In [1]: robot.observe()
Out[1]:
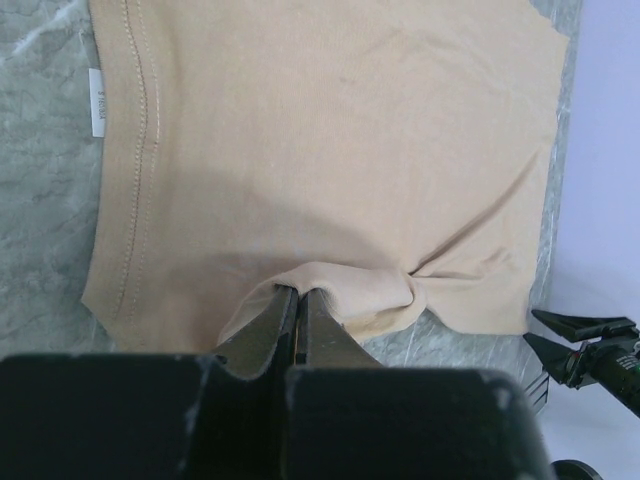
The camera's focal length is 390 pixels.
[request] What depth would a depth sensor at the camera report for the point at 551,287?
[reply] 71.8 cm
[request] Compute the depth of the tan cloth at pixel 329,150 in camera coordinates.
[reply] 28.4 cm
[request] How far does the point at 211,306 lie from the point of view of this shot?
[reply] 23.2 cm
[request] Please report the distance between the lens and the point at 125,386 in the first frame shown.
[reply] 3.2 cm
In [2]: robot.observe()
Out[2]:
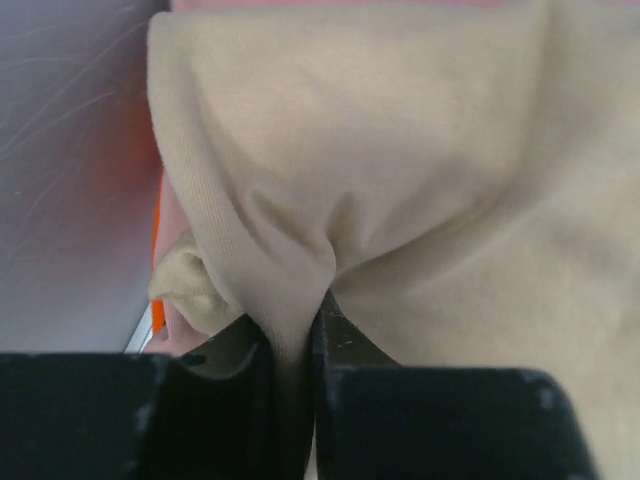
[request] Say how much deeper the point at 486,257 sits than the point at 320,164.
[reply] 2.5 cm
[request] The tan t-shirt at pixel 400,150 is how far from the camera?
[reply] 13.5 cm
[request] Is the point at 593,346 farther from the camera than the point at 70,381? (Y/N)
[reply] Y
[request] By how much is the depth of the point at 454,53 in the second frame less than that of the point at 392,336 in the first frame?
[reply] 23.1 cm
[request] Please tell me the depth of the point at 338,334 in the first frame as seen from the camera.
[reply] 9.2 cm
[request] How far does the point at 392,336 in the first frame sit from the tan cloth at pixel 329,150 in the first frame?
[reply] 18.8 cm
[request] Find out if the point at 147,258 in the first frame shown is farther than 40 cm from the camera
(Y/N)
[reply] N
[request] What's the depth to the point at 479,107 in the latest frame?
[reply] 14.1 cm
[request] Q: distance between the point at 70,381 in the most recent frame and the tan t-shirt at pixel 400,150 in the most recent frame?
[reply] 12.2 cm
